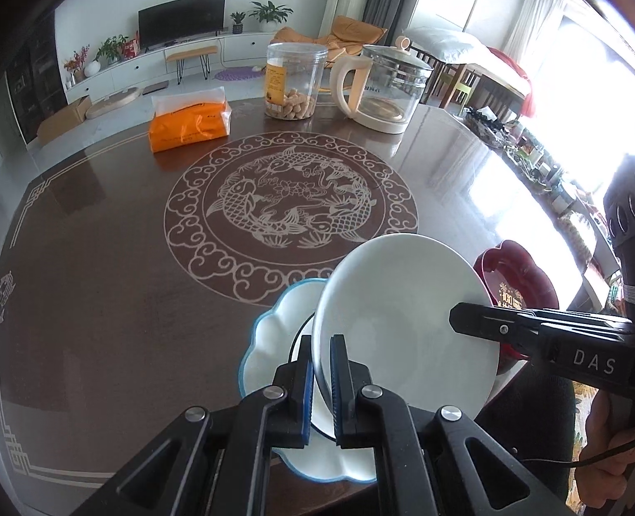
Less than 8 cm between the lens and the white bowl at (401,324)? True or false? False.
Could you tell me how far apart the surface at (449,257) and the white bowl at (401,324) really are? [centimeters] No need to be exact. 5 cm.
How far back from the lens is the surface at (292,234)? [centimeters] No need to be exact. 30 cm.
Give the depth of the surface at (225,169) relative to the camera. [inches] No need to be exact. 14 in.
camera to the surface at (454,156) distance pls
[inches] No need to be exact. 20 in.
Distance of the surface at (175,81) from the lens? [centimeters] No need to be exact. 174 cm.
